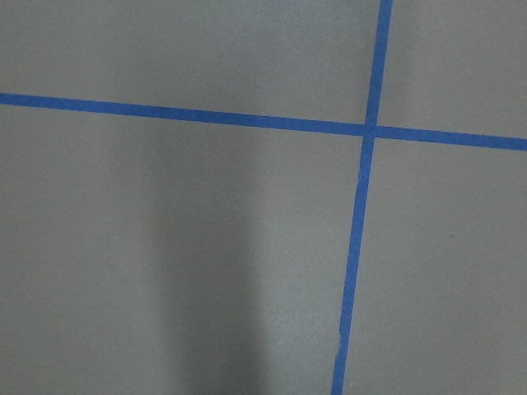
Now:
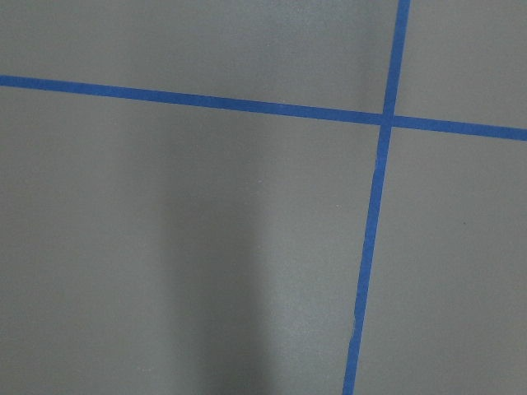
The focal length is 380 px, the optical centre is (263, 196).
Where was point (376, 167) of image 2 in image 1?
[359, 179]
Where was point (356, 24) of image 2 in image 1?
[336, 30]
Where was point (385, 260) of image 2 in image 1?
[370, 274]
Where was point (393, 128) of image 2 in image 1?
[376, 139]
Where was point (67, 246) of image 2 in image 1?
[44, 265]
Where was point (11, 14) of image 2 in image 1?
out of view
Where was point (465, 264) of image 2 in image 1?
[452, 277]
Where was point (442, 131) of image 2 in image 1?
[427, 141]
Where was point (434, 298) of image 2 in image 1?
[420, 311]
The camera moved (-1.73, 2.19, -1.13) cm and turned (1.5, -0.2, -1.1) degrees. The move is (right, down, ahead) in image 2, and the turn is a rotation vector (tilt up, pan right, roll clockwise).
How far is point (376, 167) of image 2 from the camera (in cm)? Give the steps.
Same point in image 1: (359, 179)
Lens distortion: small
Without the rotation = (359, 179) rotated by (-1.5, 0.2, 1.1) degrees = (361, 191)
Shift in y = 191 - 167 = 24 px
Pixels from centre = 191 - 196 = -5 px
Depth = (focal length * move down - pixels from centre * move ahead) / shift = (380 * 2.19 - (-5) * (-1.13)) / 24 = (832.2 - 5.65) / 24 = 826.55 / 24 = 34.4 cm
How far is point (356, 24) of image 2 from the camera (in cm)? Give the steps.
Same point in image 1: (336, 30)
Lens distortion: small
Without the rotation = (336, 30) rotated by (-1.5, 0.2, 1.1) degrees = (340, 43)
Shift in y = 43 - 24 = 19 px
Pixels from centre = 43 - 196 = -153 px
Depth = (focal length * move down - pixels from centre * move ahead) / shift = (380 * 2.19 - (-153) * (-1.13)) / 19 = (832.2 - 172.89) / 19 = 659.31 / 19 = 34.7 cm
